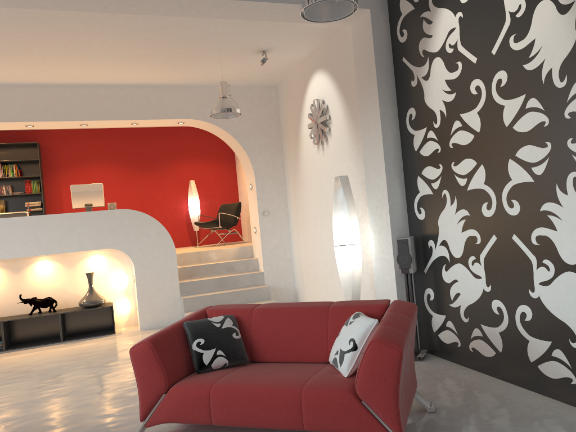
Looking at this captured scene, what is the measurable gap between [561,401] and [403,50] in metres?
3.17

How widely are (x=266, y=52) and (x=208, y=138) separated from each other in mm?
4502

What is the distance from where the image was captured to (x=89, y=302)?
693 cm

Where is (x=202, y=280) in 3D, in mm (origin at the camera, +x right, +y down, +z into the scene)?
(-1273, 956, 7405)

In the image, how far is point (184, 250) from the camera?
29.3ft

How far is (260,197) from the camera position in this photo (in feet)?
25.5

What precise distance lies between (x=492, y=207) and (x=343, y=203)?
172cm

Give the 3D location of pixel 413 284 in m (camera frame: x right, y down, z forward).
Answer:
(1.21, 0.66, 4.81)

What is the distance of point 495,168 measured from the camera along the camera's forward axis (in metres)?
3.69

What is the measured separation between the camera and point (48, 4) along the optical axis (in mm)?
4057

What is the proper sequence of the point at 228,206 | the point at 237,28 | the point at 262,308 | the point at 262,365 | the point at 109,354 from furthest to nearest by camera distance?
the point at 228,206 → the point at 109,354 → the point at 237,28 → the point at 262,308 → the point at 262,365

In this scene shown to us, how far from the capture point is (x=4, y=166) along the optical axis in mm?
9025

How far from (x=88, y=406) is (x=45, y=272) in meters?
3.60

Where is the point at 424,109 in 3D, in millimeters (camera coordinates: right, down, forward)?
(1214, -940, 4421)

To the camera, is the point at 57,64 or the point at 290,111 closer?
the point at 57,64

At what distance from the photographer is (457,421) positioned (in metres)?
3.17

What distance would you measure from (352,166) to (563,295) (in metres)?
2.95

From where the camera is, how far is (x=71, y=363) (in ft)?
18.3

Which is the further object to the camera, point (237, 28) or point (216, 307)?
point (237, 28)

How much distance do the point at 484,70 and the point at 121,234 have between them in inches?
206

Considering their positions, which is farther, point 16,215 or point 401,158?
point 16,215

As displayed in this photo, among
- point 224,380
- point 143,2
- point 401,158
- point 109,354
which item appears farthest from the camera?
point 109,354

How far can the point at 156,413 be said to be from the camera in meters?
3.22
